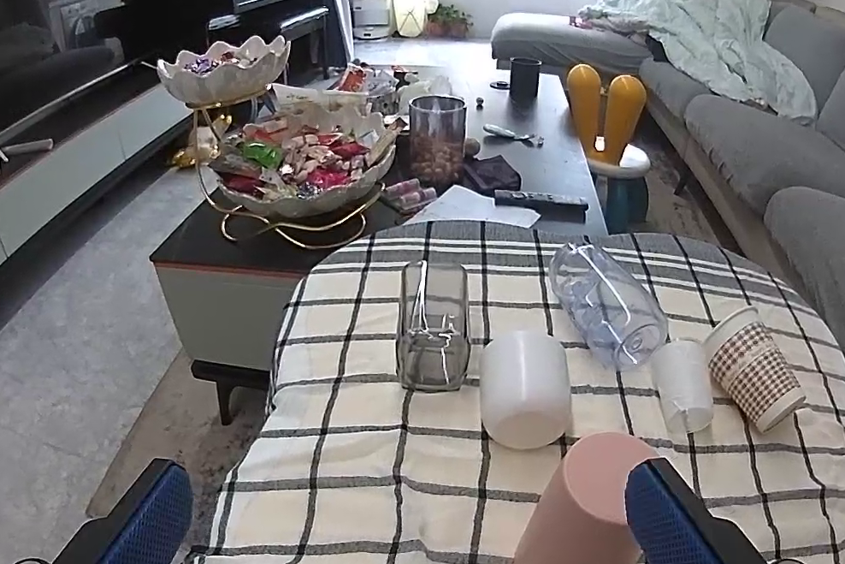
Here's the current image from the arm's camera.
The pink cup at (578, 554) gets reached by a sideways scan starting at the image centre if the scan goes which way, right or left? right
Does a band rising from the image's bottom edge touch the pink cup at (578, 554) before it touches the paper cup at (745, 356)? yes
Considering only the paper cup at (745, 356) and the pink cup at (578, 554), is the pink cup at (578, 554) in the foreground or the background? the foreground
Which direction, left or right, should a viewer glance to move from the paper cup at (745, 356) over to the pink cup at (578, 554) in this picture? left
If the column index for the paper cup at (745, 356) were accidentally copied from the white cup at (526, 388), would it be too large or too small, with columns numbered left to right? too small
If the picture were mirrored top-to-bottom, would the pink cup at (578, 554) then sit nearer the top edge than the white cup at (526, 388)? yes
